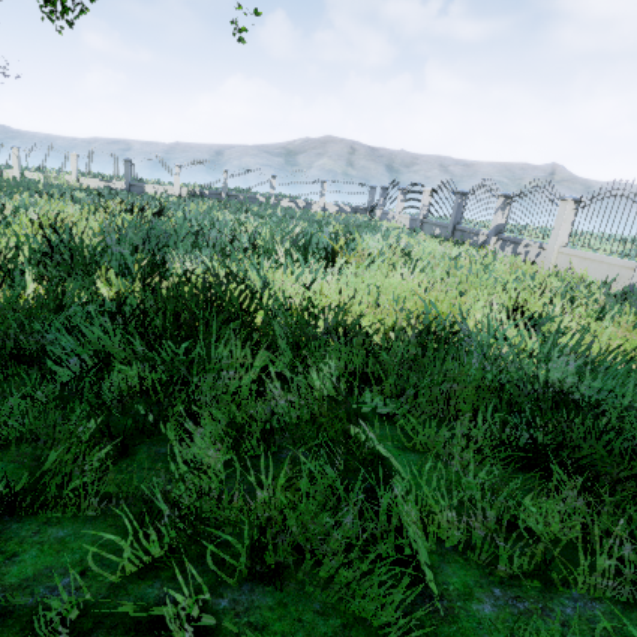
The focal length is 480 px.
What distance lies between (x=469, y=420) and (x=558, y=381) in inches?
42.8

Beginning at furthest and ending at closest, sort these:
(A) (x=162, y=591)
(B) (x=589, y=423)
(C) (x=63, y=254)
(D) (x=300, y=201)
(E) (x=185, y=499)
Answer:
(D) (x=300, y=201)
(C) (x=63, y=254)
(B) (x=589, y=423)
(E) (x=185, y=499)
(A) (x=162, y=591)

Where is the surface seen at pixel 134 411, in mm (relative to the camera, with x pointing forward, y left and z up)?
(3641, 1484, -750)

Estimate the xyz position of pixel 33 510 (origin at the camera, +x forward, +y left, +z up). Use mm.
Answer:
(2371, 1546, -1043)

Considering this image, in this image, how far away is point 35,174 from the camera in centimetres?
2764

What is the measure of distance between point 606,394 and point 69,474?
503 centimetres

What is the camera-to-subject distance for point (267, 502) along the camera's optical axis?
2.59 m

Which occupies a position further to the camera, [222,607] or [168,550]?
[168,550]

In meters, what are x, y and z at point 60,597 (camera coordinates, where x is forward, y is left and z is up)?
(1.83, 1.09, -1.18)

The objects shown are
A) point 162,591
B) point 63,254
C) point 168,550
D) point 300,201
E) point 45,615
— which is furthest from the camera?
point 300,201

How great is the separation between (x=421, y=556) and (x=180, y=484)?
136cm

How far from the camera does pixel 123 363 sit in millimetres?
4300

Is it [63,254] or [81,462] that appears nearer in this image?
[81,462]

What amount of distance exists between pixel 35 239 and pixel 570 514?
9.17 meters

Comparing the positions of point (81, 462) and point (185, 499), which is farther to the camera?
point (81, 462)

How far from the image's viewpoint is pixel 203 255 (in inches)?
330

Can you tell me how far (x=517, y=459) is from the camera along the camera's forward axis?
3767mm

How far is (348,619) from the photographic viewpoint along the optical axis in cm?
214

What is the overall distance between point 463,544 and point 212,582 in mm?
1459

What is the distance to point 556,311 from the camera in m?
8.80

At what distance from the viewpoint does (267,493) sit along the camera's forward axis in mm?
2702

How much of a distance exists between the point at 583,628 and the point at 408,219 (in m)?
24.3

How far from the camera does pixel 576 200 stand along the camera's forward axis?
46.8 feet
